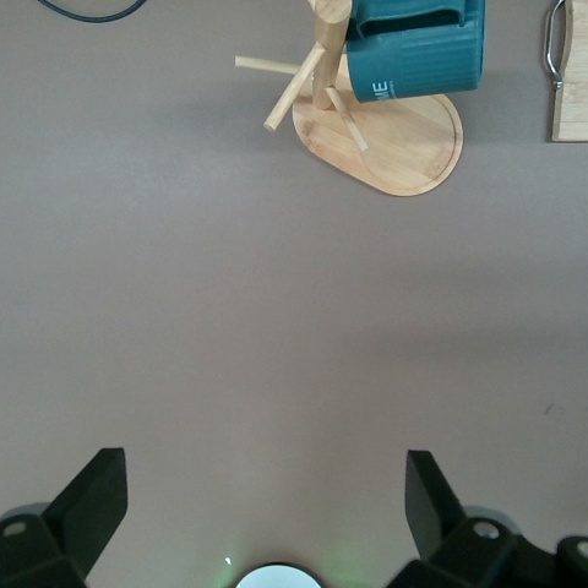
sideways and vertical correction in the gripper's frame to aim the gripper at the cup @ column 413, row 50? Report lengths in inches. Move the gripper 3.8 inches right and 9.0 inches up.
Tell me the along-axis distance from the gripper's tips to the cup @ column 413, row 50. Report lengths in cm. Approximately 20.5 centimetres.
